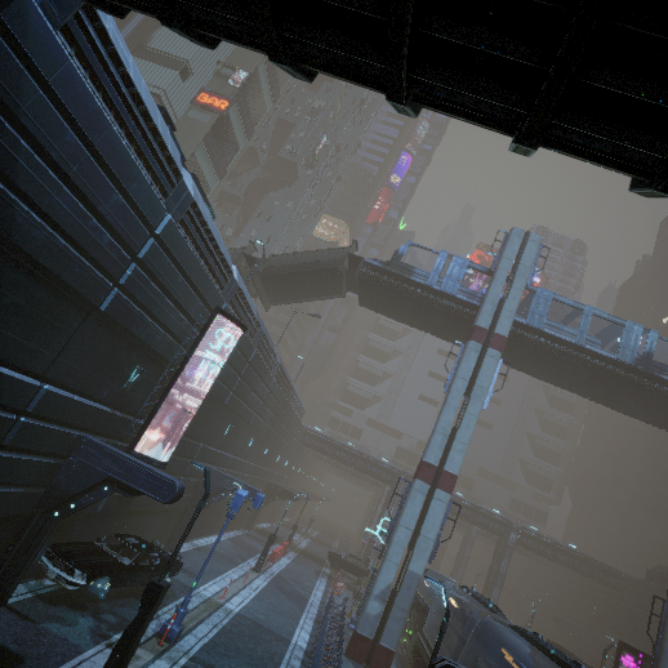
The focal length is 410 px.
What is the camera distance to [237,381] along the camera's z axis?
23.6 metres

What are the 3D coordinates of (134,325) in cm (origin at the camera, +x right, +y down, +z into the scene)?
(-633, -22, 1359)

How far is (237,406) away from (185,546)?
9.29 meters

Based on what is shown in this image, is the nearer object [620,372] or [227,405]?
[227,405]

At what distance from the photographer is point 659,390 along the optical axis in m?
24.7

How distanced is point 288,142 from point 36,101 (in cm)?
5350

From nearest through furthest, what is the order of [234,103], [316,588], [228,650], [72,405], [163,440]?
[72,405] → [228,650] → [163,440] → [316,588] → [234,103]

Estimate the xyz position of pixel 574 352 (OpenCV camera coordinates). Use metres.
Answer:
(15.47, 1.25, 25.68)

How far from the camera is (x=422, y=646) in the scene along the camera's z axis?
20.0 metres

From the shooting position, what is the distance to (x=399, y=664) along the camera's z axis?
21.2 m

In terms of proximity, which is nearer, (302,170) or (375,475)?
(375,475)

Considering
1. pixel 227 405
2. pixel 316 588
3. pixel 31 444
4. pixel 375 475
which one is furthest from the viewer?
pixel 375 475

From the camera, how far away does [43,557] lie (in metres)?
12.9

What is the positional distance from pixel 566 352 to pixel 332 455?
101ft

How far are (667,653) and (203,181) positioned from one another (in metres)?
48.2

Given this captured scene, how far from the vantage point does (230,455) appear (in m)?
27.4

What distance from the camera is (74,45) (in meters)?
9.40

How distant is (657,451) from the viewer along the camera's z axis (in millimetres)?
63331

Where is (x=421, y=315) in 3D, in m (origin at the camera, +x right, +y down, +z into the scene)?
(6.34, -1.26, 29.58)

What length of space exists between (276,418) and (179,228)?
23643 mm

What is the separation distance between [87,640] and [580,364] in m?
27.7

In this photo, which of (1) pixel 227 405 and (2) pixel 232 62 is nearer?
(1) pixel 227 405

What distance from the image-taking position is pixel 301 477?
210 ft
